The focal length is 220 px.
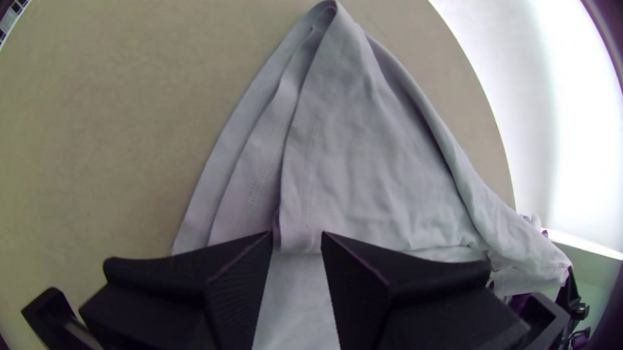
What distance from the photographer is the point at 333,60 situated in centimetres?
12.2

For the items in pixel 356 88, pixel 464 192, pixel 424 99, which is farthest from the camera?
pixel 464 192

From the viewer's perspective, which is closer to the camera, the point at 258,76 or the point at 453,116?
the point at 258,76

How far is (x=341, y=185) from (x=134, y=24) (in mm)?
163

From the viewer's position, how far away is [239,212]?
11.4 centimetres

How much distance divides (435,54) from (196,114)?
0.765 ft

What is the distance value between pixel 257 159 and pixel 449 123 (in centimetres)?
20.3

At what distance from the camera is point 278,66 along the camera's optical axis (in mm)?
117

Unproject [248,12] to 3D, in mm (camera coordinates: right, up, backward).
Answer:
(-29, 100, -105)

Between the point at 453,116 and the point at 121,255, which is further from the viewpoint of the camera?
the point at 453,116

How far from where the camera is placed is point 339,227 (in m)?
0.14

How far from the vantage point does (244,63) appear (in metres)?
0.11

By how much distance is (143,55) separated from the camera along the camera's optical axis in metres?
0.09

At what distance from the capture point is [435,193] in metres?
0.18

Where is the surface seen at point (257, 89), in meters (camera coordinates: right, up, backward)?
(-0.021, 0.049, -0.114)

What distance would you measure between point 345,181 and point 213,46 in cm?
11.2

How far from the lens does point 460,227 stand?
20.0 centimetres

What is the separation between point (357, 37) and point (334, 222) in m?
0.12

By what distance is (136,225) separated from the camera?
9.6cm

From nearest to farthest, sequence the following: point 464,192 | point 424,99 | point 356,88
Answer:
point 356,88, point 424,99, point 464,192

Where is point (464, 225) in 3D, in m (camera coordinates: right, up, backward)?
(0.198, -0.055, -0.203)
